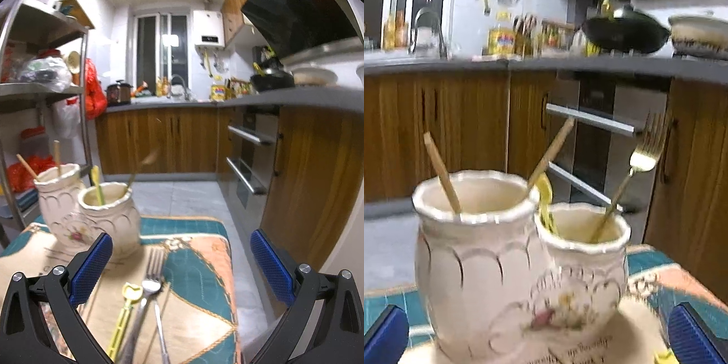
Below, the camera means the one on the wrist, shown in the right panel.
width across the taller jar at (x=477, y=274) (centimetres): 9
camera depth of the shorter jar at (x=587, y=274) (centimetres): 23
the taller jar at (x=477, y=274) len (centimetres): 14
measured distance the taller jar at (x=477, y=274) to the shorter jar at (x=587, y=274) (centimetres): 8
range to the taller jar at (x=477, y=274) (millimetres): 188
